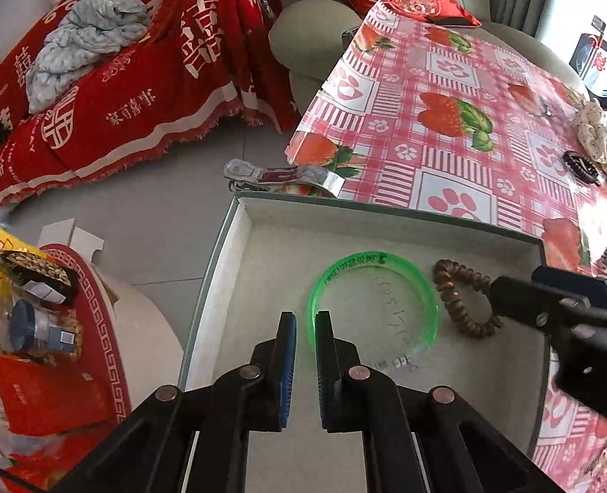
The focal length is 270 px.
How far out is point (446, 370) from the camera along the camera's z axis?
0.439 ft

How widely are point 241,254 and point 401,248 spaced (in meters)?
0.10

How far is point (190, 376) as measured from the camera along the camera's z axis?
4.95 inches

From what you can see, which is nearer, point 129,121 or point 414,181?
point 414,181

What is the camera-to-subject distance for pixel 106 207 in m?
0.93

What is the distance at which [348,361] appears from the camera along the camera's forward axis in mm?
86

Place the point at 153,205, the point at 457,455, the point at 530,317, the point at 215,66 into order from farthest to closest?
the point at 153,205
the point at 215,66
the point at 530,317
the point at 457,455

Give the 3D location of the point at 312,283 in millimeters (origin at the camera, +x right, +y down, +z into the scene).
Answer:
(5, 23, 165)

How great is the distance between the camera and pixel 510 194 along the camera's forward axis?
18.1cm

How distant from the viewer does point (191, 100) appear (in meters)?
0.71

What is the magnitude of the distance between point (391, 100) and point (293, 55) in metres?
0.37

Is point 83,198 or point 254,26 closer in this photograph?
point 254,26

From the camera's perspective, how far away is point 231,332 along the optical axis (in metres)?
0.16

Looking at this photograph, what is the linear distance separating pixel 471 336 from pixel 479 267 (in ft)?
0.15

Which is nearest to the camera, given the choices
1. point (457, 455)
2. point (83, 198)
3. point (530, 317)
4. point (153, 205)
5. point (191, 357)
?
point (457, 455)

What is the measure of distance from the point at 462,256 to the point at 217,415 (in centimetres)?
16.3

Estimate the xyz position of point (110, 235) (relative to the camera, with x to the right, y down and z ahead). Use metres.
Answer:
(-0.762, -0.045, 0.871)

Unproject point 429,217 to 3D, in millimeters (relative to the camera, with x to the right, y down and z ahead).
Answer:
(74, -17, 147)

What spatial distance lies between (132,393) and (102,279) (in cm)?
25.3

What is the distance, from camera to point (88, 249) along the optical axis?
791mm

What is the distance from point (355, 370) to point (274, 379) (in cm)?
2.6

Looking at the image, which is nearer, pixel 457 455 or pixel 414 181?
pixel 457 455

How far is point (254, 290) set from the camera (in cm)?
16.8
